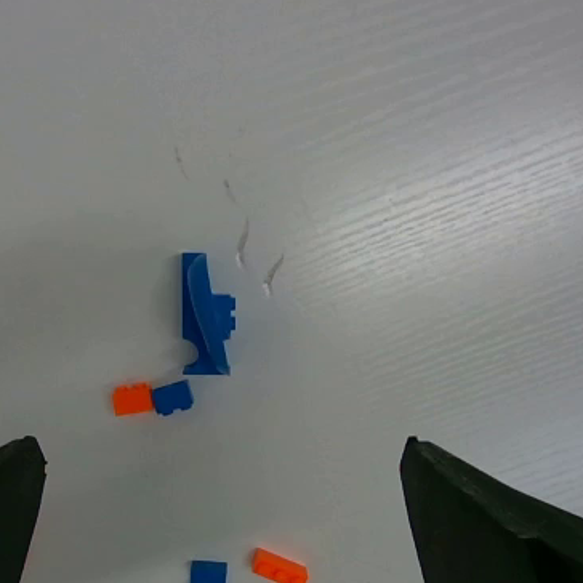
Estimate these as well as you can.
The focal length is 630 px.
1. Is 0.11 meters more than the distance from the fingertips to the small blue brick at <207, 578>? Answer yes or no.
No.
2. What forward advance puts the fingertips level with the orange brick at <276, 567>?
The orange brick at <276, 567> is 3.0 centimeters ahead.
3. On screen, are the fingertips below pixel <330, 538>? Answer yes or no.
No.
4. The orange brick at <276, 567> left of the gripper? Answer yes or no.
No.
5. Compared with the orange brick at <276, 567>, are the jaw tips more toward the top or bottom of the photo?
The jaw tips are closer to the top edge than the orange brick at <276, 567>.
